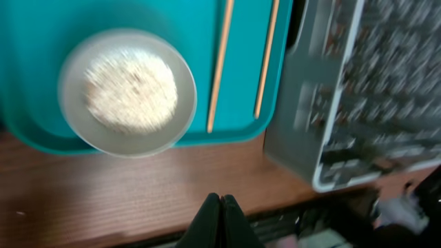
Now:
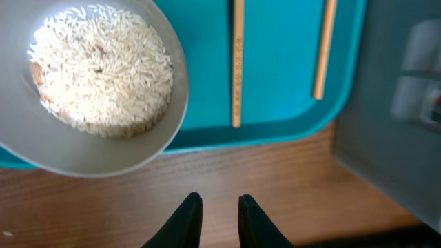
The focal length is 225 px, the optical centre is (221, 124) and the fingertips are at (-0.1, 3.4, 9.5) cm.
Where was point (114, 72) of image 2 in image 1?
[145, 93]
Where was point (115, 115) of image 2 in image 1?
[140, 120]
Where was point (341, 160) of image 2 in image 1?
[269, 155]
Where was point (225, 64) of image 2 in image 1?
[207, 94]
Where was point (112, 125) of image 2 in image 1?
[135, 127]
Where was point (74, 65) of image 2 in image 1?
[119, 87]
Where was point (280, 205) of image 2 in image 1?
[230, 187]
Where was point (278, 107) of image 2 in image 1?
[233, 122]
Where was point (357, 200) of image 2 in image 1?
[277, 184]
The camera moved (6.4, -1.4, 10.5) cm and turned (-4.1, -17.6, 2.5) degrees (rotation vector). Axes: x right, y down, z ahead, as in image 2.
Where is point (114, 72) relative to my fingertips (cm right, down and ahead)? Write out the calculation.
In image 1: (145, 93)
Lens distortion: small
Corrected for the turn = (145, 93) rotated by (4.1, 17.6, -2.5) degrees = (215, 80)
Parallax in x = 215 - 114 = 101 px
Pixels from centre = 215 - 221 = -6 px
Depth = (focal length * move right - pixels from centre * move ahead) / parallax = (225 * 6.4 - (-6) * 10.5) / 101 = (1440 - (-63)) / 101 = 1503 / 101 = 14.9 cm
Right of the camera = (x - centre x) * depth / focal length = (114 - 221) * 14.9 / 225 = -7.1 cm
Down from the camera = (y - centre y) * depth / focal length = (72 - 124) * 14.9 / 225 = -3.4 cm
From the fingertips = (right, down, depth) - fingertips = (-7.1, -3.4, 14.9) - (-0.1, 3.4, 9.5) = (-7.0, -6.8, 5.4) cm
Between the fingers? no
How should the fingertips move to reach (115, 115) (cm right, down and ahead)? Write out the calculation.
In image 1: (140, 120)
Lens distortion: small
Corrected for the turn = (140, 120) rotated by (4.1, 17.6, -2.5) degrees = (212, 106)
Parallax in x = 212 - 115 = 97 px
Pixels from centre = 212 - 221 = -9 px
Depth = (focal length * move right - pixels from centre * move ahead) / parallax = (225 * 6.4 - (-9) * 10.5) / 97 = (1440 - (-94.5)) / 97 = 1534.5 / 97 = 15.8 cm
Right of the camera = (x - centre x) * depth / focal length = (115 - 221) * 15.8 / 225 = -7.4 cm
Down from the camera = (y - centre y) * depth / focal length = (115 - 124) * 15.8 / 225 = -0.6 cm
From the fingertips = (right, down, depth) - fingertips = (-7.4, -0.6, 15.8) - (-0.1, 3.4, 9.5) = (-7.3, -4.0, 6.3) cm
Between the fingers? no
